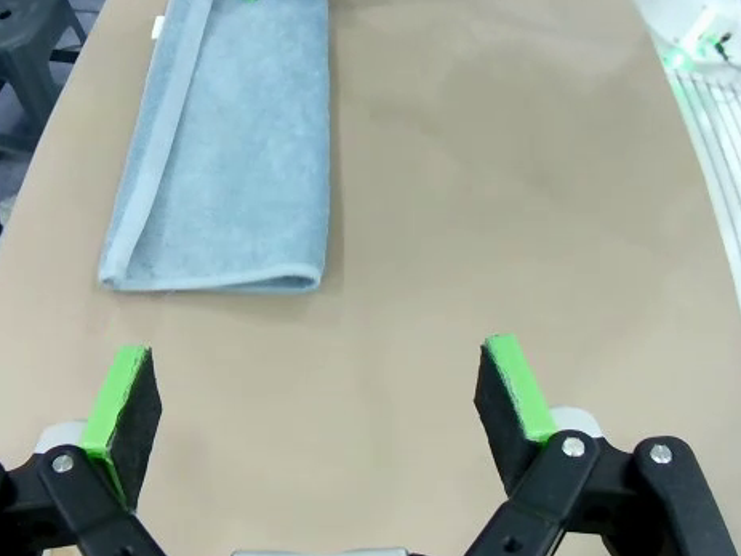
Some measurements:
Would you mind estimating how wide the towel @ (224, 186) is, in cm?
It measures about 15.7 centimetres.
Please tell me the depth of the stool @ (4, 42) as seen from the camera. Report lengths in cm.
Roughly 116.9 centimetres from the viewpoint.
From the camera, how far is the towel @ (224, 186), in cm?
43.1 centimetres or so.
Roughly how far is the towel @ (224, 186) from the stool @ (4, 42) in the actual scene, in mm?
My estimate is 1041 millimetres.
